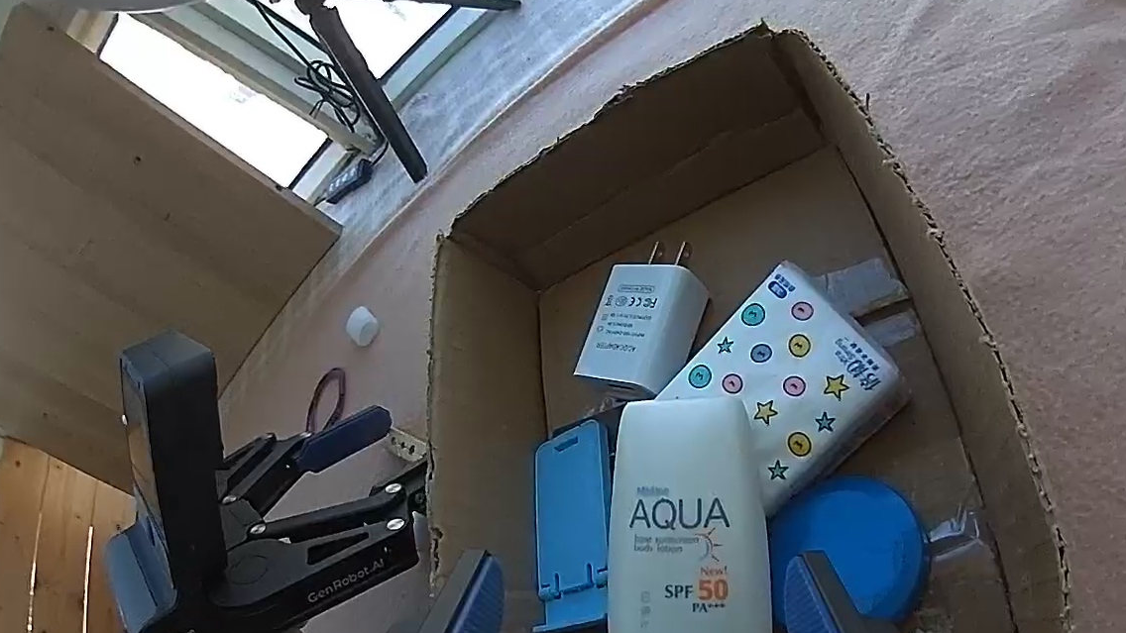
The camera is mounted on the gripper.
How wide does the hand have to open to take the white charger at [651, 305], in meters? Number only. 0.037
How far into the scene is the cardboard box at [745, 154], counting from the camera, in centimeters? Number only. 22.8
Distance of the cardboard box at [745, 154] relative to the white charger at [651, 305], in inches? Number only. 3.1
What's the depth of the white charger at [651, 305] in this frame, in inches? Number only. 8.3
